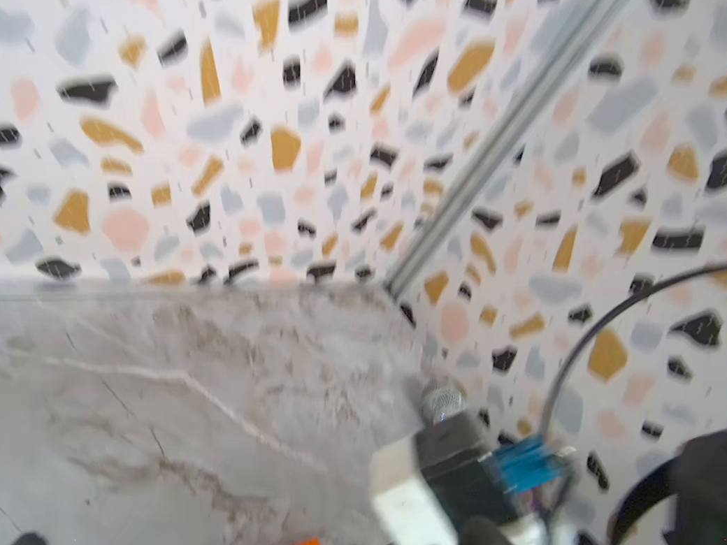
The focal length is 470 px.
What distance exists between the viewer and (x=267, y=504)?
0.41m

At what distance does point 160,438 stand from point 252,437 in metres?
0.09

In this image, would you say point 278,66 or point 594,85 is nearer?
point 278,66

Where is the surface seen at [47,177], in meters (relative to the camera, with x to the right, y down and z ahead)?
(-0.302, -0.088, 0.398)

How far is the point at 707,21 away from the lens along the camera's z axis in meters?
0.61

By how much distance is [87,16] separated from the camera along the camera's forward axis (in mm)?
341

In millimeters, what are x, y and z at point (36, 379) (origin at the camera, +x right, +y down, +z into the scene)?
(-286, 90, 357)

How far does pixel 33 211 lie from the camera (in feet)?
1.35

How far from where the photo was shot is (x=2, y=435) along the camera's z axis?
312 millimetres

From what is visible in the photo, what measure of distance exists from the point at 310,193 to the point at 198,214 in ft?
0.51

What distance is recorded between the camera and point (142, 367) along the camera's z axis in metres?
0.43

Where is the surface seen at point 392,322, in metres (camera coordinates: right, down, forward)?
(0.036, 0.073, 0.754)

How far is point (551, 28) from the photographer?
0.68m

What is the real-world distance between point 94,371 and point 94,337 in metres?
0.04

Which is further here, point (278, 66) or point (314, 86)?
point (314, 86)

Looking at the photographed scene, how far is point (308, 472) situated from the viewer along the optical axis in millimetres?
466

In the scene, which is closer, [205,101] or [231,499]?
[231,499]

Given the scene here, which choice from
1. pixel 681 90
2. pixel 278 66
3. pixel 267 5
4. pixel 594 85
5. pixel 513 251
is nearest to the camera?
pixel 267 5

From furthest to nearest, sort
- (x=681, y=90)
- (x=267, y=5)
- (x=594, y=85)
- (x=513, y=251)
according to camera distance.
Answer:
1. (x=513, y=251)
2. (x=594, y=85)
3. (x=681, y=90)
4. (x=267, y=5)

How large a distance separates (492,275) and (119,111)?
56.2cm

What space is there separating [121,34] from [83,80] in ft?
0.16

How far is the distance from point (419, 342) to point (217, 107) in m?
0.45

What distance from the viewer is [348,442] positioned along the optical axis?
0.53m
